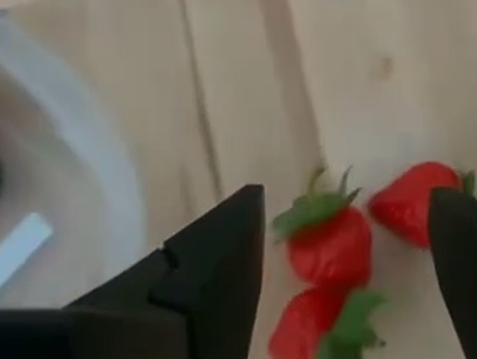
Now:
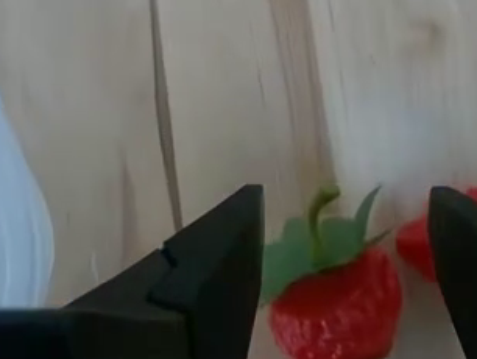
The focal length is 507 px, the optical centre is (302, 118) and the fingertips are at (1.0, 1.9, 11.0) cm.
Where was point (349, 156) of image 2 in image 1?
[332, 148]
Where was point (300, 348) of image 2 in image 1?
[308, 272]
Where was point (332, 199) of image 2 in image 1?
[322, 172]
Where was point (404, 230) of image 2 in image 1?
[371, 192]
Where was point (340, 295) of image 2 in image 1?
[333, 233]
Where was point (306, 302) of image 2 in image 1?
[311, 239]
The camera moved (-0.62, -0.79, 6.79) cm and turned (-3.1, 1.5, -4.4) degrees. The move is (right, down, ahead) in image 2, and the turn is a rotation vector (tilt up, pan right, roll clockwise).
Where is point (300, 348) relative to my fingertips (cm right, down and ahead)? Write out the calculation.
Same point in image 1: (308, 272)
Lens distortion: small
With the camera's turn undone = (308, 272) rotated by (3.1, -1.5, 4.4) degrees = (284, 242)
Parallax in y = 242 − 348 = -106 px
Pixels from centre = 242 − 118 = 124 px
Depth = (focal length × move down − pixels from centre × move ahead) / parallax = (507 × (-0.79) − 124 × 6.79) / (-106) = (-400.53 − 841.96) / (-106) = -1242.49 / (-106) = 11.7 cm
Right of the camera = (x − centre x) × depth / focal length = (300 − 302) × 11.7 / 507 = 0.0 cm
Down from the camera = (y − centre y) × depth / focal length = (348 − 118) × 11.7 / 507 = 5.3 cm
Offset = (right, down, depth) − fingertips = (0.0, 5.3, 11.7) − (1.0, 1.9, 11.0) = (-1.0, 3.4, 0.7) cm
Is that point where the fingertips would close? no
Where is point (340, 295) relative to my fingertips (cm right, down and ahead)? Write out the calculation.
Same point in image 1: (333, 233)
Lens distortion: small
With the camera's turn undone = (333, 233) rotated by (3.1, -1.5, 4.4) degrees = (312, 206)
Parallax in y = 206 − 295 = -89 px
Pixels from centre = 206 − 118 = 88 px
Depth = (focal length × move down − pixels from centre × move ahead) / parallax = (507 × (-0.79) − 88 × 6.79) / (-89) = (-400.53 − 597.52) / (-89) = -998.05 / (-89) = 11.2 cm
Right of the camera = (x − centre x) × depth / focal length = (340 − 302) × 11.2 / 507 = 0.8 cm
Down from the camera = (y − centre y) × depth / focal length = (295 − 118) × 11.2 / 507 = 3.9 cm
Offset = (right, down, depth) − fingertips = (0.8, 3.9, 11.2) − (1.0, 1.9, 11.0) = (-0.2, 2.0, 0.2) cm
Is that point where the fingertips would close? no
